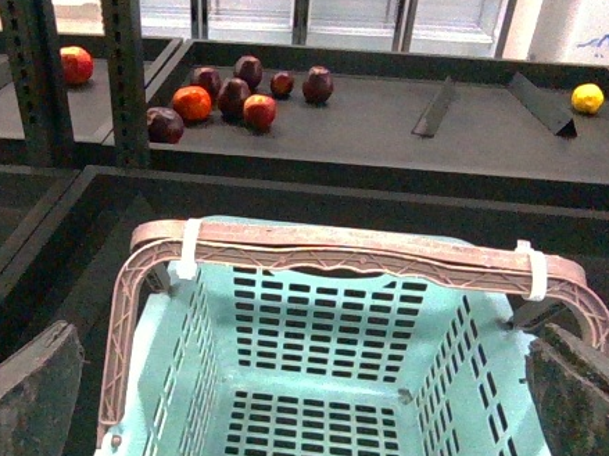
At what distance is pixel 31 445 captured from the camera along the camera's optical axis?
7.9cm

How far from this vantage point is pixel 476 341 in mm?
477

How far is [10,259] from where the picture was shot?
66.1 centimetres

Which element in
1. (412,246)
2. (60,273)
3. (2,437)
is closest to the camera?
(2,437)

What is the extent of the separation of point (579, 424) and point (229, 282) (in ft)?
1.541

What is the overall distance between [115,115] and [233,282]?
420mm

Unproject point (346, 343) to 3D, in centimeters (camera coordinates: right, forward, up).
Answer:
(4.2, 58.1, -11.9)

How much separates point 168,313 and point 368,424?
0.267m

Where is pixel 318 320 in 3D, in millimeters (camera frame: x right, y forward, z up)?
(13, 567, -94)

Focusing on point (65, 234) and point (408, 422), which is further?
point (65, 234)

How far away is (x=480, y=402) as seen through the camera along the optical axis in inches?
17.62

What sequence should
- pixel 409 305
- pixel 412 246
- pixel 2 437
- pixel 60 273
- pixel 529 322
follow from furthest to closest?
pixel 60 273, pixel 409 305, pixel 529 322, pixel 412 246, pixel 2 437

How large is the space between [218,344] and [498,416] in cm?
28.9

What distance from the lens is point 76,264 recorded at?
74.8 cm

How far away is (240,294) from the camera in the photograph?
0.555m

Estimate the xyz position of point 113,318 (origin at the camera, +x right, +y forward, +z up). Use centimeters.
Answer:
(-11.0, 31.0, -5.2)

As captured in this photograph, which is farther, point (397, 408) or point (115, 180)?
point (115, 180)

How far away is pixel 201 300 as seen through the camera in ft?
1.736

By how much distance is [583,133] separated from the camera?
4.292 feet

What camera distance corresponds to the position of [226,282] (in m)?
0.545

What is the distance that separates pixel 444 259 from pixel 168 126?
0.845m

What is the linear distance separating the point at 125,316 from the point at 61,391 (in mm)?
234

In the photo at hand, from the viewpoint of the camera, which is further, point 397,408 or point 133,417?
point 397,408
